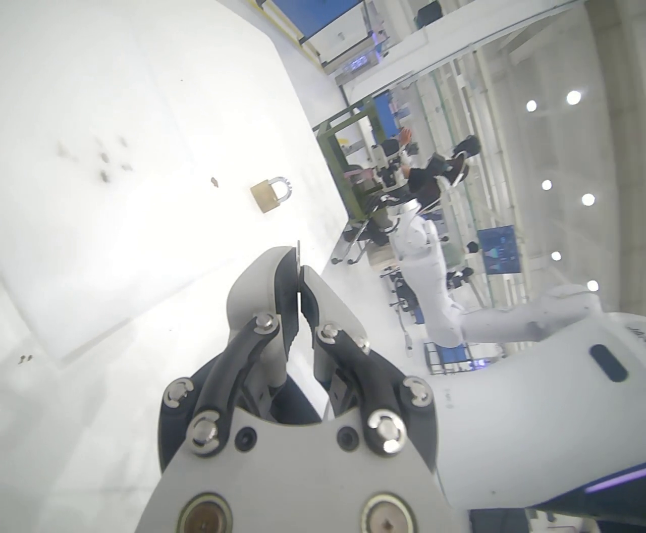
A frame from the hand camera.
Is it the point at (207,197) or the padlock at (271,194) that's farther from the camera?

the padlock at (271,194)

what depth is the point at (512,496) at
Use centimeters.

29.6 centimeters

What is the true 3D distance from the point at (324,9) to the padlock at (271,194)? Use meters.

4.358 meters

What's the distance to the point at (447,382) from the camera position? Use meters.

0.418 meters

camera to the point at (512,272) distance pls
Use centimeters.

457.2 centimeters

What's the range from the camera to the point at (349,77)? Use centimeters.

453.8 centimeters

